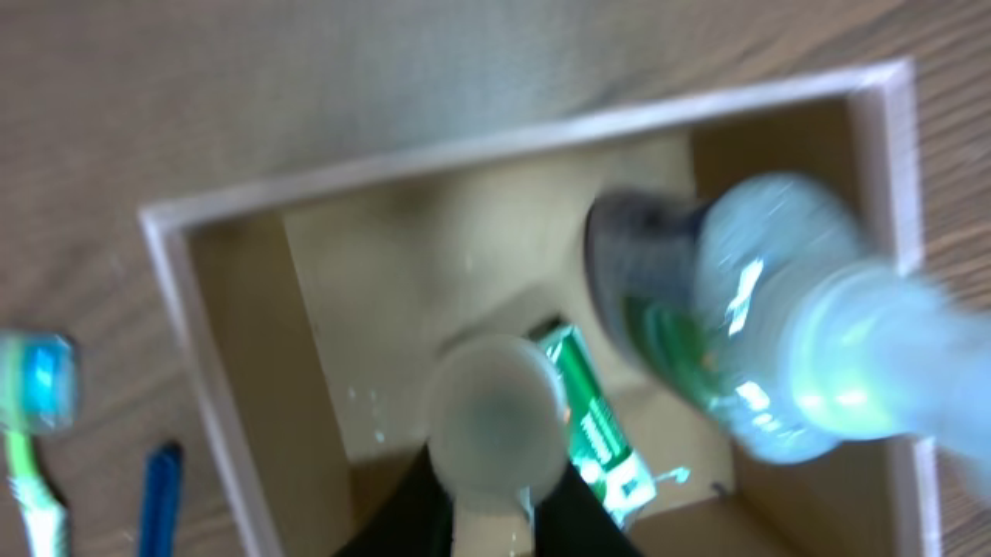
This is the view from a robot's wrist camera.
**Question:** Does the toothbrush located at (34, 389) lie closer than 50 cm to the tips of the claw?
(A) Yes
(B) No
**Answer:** (A) Yes

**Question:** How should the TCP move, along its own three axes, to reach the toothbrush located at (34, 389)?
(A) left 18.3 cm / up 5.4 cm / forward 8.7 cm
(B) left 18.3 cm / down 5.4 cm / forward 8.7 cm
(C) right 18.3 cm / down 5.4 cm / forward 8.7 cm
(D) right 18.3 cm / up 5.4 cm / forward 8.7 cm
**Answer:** (B) left 18.3 cm / down 5.4 cm / forward 8.7 cm

